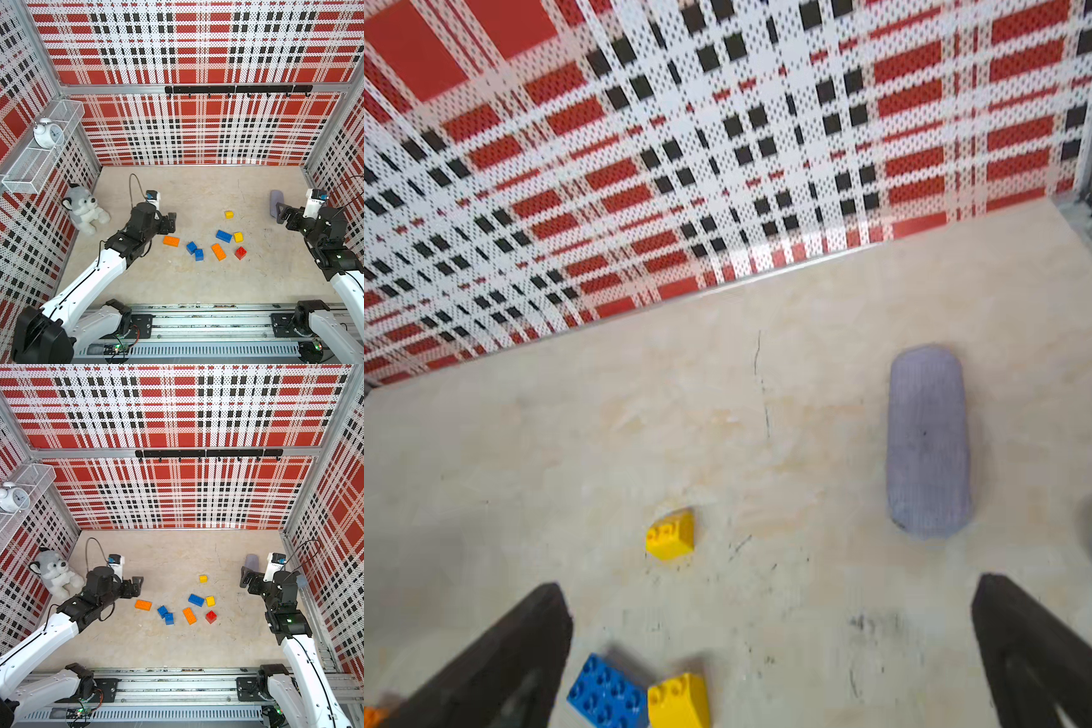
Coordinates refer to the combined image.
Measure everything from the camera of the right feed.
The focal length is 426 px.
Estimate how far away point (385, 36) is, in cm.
42.1
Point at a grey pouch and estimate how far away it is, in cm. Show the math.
Position in the image: (928, 440)
Edges: (922, 345), (931, 538)
Apparent size = sqrt((931 - 922)^2 + (538 - 345)^2) = 193 px
Actual size: about 16.0 cm
Depth = focal length * actual size / apparent size = 426 * 16.0 / 193 = 35.3 cm
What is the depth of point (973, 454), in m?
0.353
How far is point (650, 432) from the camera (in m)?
0.486
